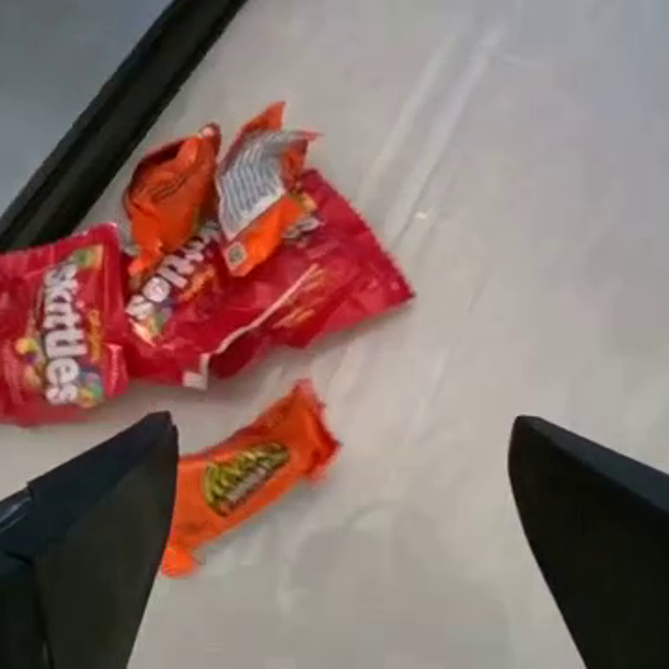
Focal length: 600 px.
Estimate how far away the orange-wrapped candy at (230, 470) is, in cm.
19.2
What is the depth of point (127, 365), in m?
0.21
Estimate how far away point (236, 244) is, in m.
0.21
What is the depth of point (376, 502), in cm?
20.7
